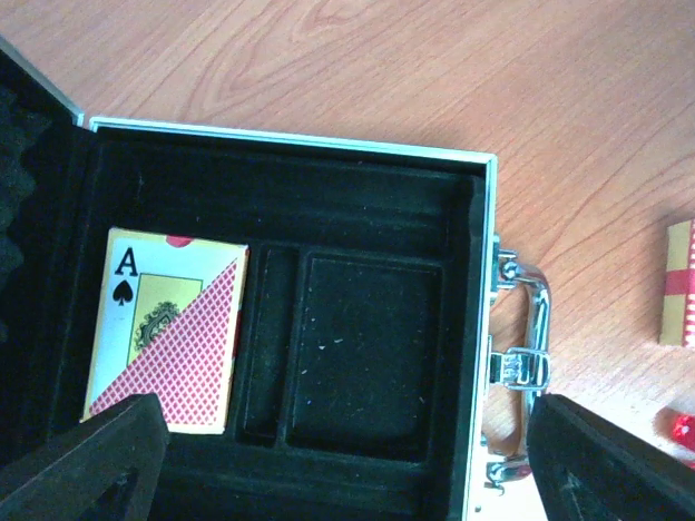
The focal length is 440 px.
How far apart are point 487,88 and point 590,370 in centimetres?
16.3

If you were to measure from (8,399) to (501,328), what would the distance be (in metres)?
0.234

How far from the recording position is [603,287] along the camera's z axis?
0.760 ft

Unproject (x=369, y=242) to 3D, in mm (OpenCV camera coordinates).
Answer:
(11, -9, 220)

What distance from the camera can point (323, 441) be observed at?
8.20 inches

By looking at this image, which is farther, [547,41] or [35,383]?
[547,41]

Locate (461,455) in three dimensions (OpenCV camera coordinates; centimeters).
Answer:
(4.9, 8.4, 18.6)

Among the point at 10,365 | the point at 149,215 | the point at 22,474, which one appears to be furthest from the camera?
the point at 149,215

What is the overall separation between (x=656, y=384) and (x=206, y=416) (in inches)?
8.92

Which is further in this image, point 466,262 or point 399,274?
point 399,274

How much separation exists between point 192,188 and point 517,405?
0.203m

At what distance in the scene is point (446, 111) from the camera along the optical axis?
0.246 meters

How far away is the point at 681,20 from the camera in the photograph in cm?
25.1

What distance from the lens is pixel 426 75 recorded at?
0.249 m

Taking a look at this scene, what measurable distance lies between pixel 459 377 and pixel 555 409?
0.347ft

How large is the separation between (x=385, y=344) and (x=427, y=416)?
39 mm

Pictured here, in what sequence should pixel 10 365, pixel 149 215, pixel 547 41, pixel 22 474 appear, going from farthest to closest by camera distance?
pixel 547 41, pixel 149 215, pixel 10 365, pixel 22 474

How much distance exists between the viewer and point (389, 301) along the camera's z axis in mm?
218

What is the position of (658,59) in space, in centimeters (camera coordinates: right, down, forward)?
(17.7, -11.4, 24.8)

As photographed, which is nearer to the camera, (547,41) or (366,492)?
(366,492)

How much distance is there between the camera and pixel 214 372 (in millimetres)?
201

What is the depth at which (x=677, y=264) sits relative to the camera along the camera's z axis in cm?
22.6

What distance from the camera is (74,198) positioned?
0.659ft
